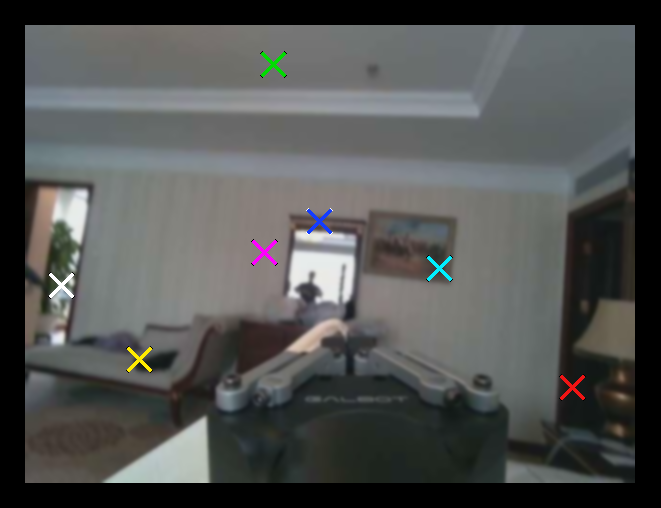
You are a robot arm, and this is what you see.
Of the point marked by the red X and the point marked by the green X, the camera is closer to the point marked by the green X.
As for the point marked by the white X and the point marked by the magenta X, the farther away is the point marked by the white X.
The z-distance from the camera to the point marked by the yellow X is 315cm.
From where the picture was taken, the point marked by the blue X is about 365cm away.
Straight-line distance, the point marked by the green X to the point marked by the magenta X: 186cm.
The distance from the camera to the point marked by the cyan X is 349cm.
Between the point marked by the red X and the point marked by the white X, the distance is 628cm.
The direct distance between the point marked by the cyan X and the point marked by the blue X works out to 123cm.
